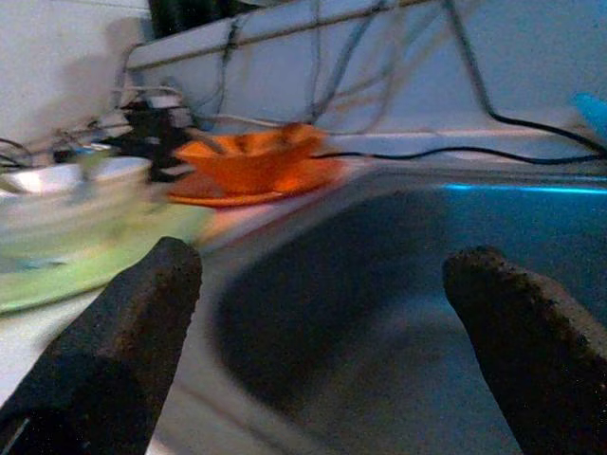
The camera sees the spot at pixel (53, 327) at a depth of 0.221 metres.
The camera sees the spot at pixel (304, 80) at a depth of 0.587 metres.
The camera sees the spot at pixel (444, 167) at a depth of 0.464 metres.
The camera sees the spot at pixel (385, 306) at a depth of 0.445 metres.
